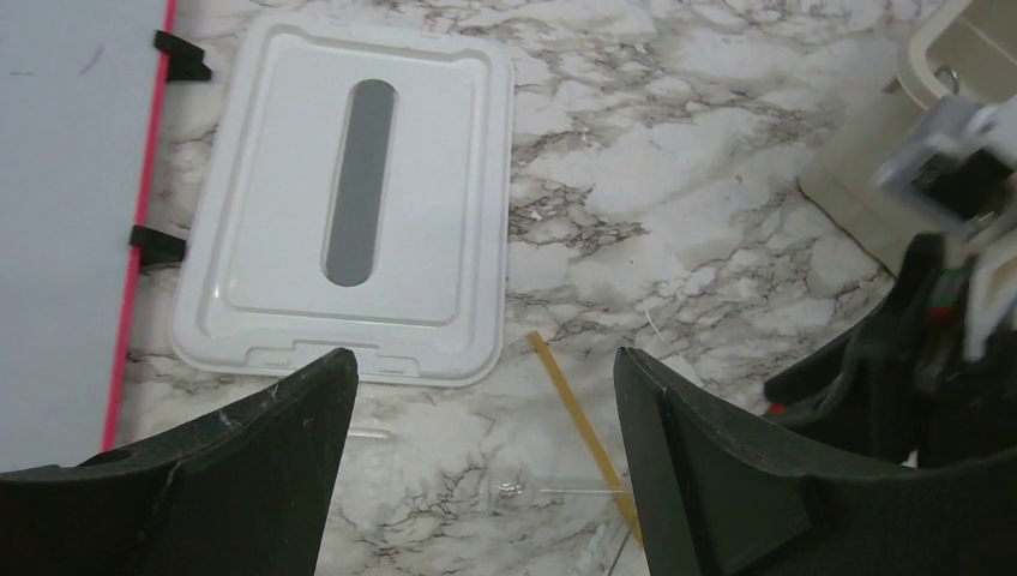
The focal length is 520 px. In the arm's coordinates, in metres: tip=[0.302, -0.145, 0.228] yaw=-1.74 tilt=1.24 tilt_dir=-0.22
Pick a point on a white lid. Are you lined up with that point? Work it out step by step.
White lid: pixel (348, 246)
Where the gripper would land if it went straight down: (451, 436)
Offset right in the image ≈ -0.077 m
Offset up in the image ≈ 0.124 m
Image right, in the arm's axes = (cos(yaw), sin(yaw)) = (cos(-1.74), sin(-1.74)) = (-0.168, -0.986)
Image up, in the arm's axes = (-sin(yaw), cos(yaw)) = (0.986, -0.168)
Move = offset right × image right + offset up × image up = -0.077 × (-0.168, -0.986) + 0.124 × (0.986, -0.168) = (0.135, 0.055) m
Target = tip + move = (0.302, -0.145) + (0.135, 0.055) = (0.437, -0.090) m
Length of the move = √(0.135² + 0.055²) = 0.146 m
Lined up (within 0.02 m)? 0.146 ≥ 0.02, so no
